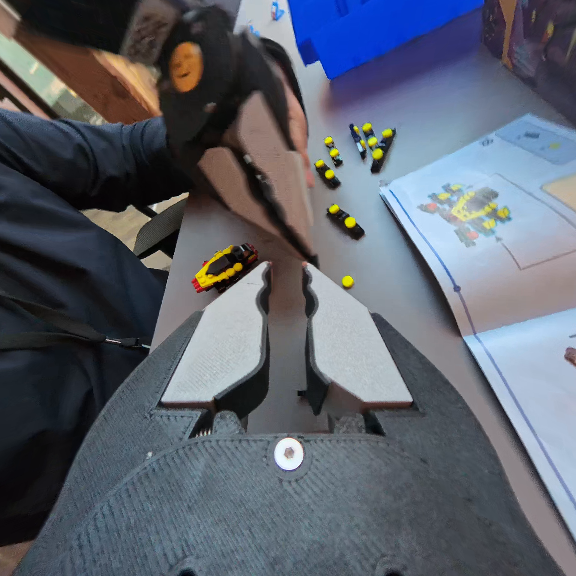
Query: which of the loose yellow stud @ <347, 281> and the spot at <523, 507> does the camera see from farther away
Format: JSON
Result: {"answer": "loose yellow stud @ <347, 281>"}
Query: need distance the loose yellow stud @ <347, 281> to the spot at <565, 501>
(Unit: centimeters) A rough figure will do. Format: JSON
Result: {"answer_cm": 14}
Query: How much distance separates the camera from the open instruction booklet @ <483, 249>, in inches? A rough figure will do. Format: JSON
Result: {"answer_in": 5}
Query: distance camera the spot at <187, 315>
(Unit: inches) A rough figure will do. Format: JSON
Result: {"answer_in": 10}
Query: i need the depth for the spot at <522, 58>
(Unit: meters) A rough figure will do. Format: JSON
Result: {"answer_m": 0.17}
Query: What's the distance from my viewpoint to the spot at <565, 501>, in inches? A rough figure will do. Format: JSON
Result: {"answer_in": 4}
